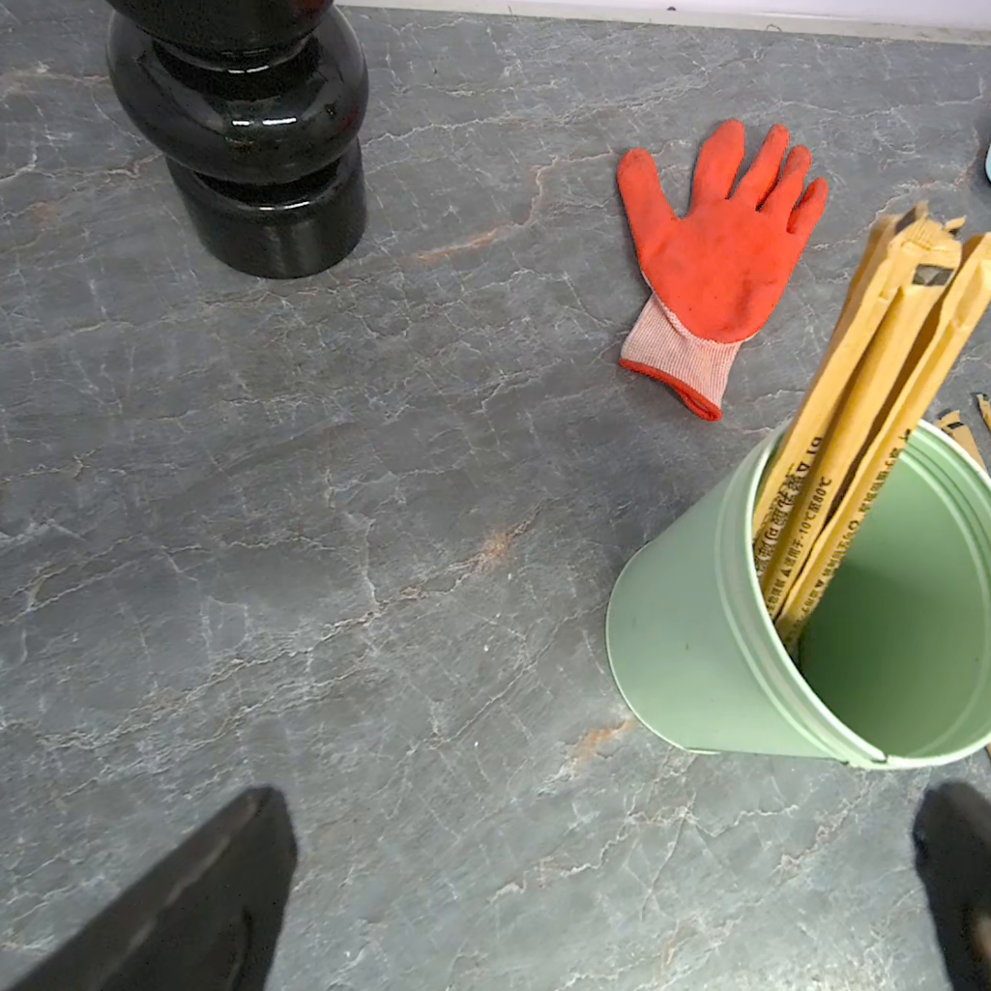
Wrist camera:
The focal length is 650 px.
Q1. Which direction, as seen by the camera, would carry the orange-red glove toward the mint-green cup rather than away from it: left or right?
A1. right

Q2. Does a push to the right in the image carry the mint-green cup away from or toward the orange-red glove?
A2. away from

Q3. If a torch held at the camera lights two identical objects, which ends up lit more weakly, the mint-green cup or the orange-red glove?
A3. the orange-red glove

